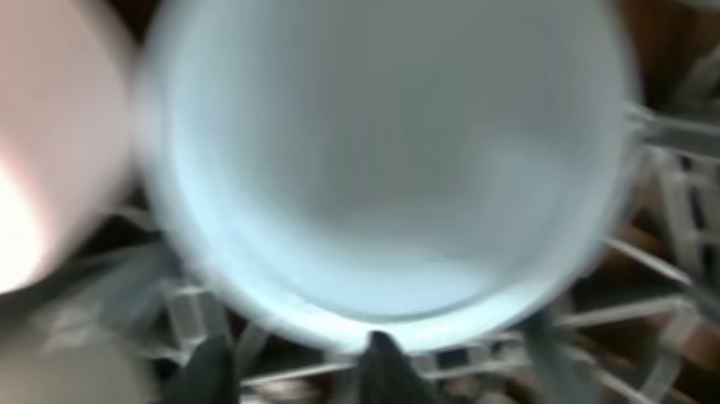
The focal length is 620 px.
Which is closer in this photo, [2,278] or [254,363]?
[2,278]

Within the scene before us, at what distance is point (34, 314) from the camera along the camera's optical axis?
194 mm

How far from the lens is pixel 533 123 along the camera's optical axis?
0.393 ft

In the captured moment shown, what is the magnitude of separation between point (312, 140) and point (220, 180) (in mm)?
22

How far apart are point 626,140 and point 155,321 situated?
0.165m

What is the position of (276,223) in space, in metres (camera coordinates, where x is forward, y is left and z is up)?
(0.128, 0.018, -0.004)

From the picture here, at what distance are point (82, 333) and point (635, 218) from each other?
0.183 meters

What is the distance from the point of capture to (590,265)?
209 mm

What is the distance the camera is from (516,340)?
0.672 feet

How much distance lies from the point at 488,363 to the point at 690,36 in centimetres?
11.9

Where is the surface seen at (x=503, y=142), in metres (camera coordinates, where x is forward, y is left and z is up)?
(0.121, -0.027, 0.012)

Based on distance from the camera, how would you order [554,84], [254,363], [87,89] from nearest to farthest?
[554,84] < [87,89] < [254,363]

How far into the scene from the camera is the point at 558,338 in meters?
0.199

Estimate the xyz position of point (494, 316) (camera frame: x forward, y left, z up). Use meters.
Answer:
(0.129, -0.027, -0.023)

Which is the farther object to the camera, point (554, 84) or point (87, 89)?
point (87, 89)

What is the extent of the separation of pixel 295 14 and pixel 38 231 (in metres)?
0.081

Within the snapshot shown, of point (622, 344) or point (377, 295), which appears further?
point (622, 344)

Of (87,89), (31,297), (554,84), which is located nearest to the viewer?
(554,84)

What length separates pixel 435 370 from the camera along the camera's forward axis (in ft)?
0.701

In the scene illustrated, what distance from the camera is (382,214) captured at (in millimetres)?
125

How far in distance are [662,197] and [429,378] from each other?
0.094m

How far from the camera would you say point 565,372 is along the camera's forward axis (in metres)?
0.178

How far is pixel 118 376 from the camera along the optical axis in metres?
0.198
